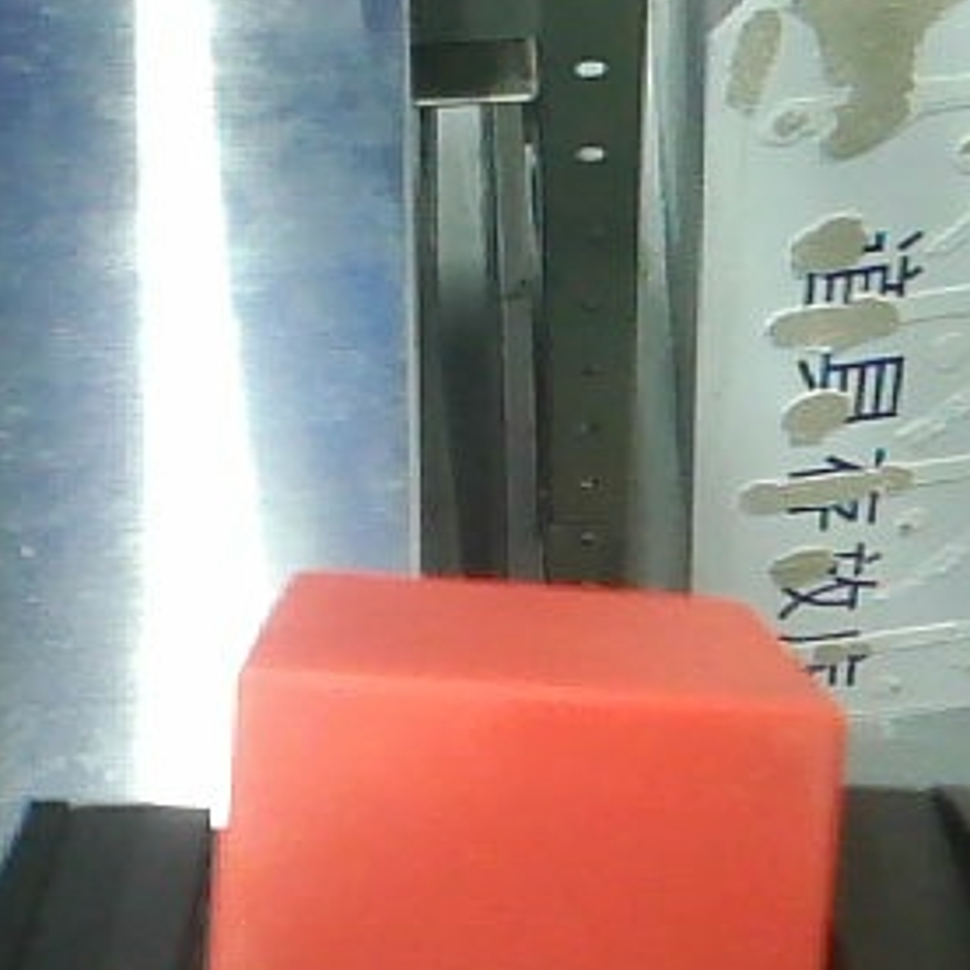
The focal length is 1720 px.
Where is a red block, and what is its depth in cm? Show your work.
Pixel: (523, 852)
Edge pixels: (216, 905), (823, 956)
Size in pixels = √((823 - 216)² + (956 - 905)²) = 609 px
Physical size ≈ 3.2 cm
Distance = focal length × physical size / size in pixels = 1720 × 3.2 / 609 = 9.0 cm
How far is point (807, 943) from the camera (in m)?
0.090
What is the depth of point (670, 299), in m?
0.982
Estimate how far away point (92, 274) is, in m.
0.426
